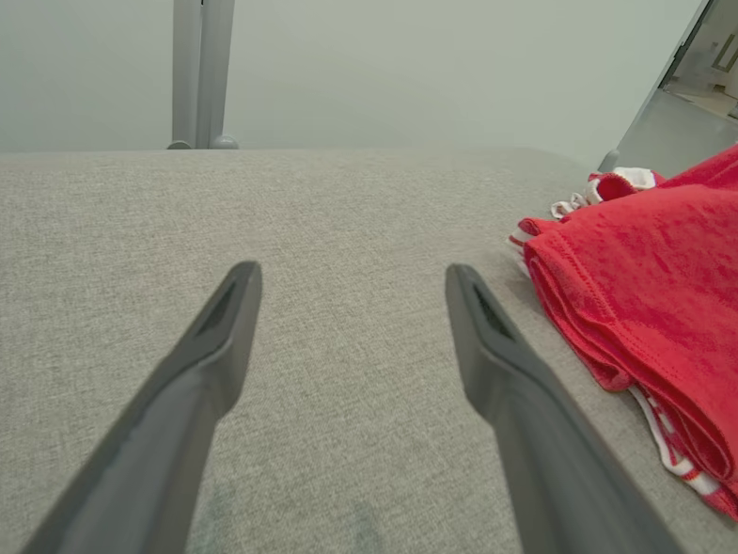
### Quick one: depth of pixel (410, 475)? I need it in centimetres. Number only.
16.8

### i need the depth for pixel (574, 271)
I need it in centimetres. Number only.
25.1

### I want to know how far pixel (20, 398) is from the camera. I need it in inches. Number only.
5.7

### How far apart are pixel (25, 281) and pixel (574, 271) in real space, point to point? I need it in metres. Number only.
0.265

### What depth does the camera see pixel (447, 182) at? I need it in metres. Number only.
0.388

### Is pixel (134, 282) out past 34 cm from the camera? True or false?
False.

